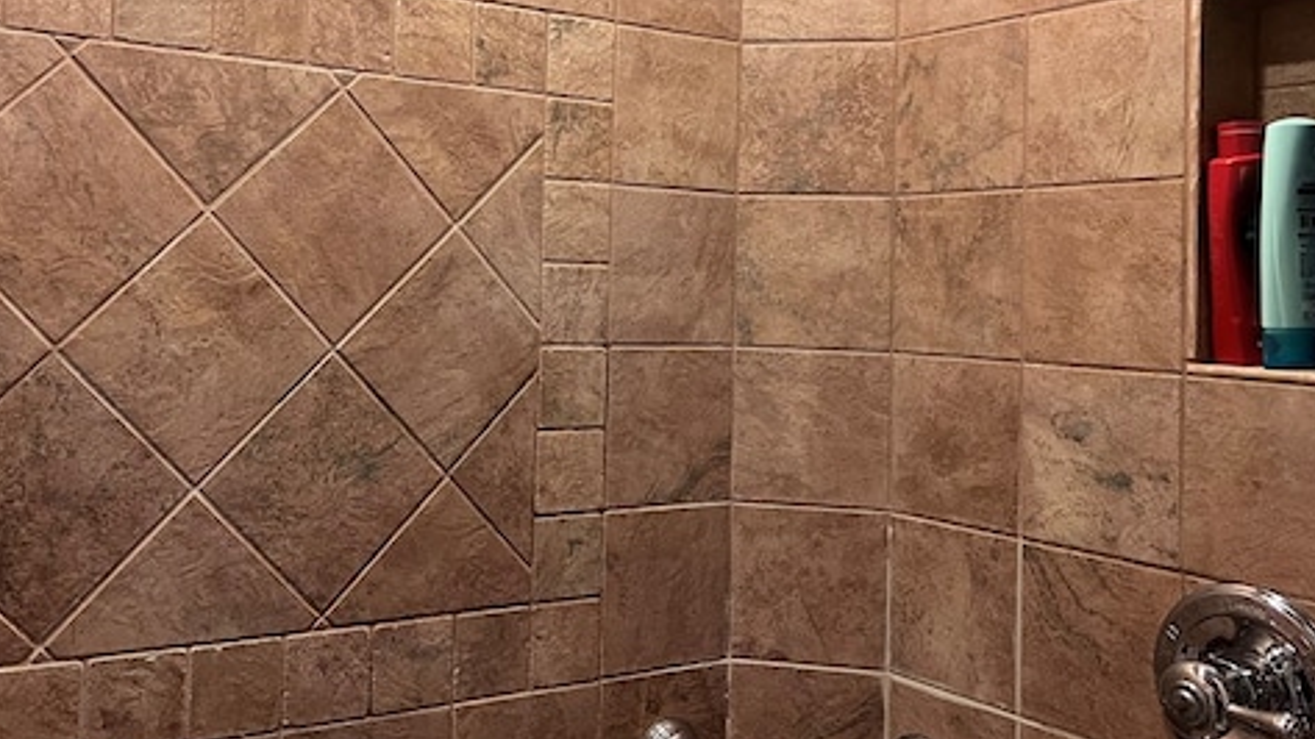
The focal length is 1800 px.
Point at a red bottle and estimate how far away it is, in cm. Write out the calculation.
Location: (1235, 243)
Opposite edges: (1232, 365), (1235, 120)
Apparent size = √((1235 − 1232)² + (365 − 120)²) = 245 px
Physical size ≈ 22.1 cm
Depth = focal length × physical size ÷ apparent size = 1800 × 22.1 ÷ 245 = 162.4 cm
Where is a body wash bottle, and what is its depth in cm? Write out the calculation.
Location: (1291, 243)
Opposite edges: (1288, 368), (1291, 118)
Apparent size = √((1291 − 1288)² + (368 − 118)²) = 250 px
Physical size ≈ 21.9 cm
Depth = focal length × physical size ÷ apparent size = 1800 × 21.9 ÷ 250 = 157.7 cm
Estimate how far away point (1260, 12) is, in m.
1.690
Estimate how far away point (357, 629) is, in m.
1.718
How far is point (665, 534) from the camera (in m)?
1.916
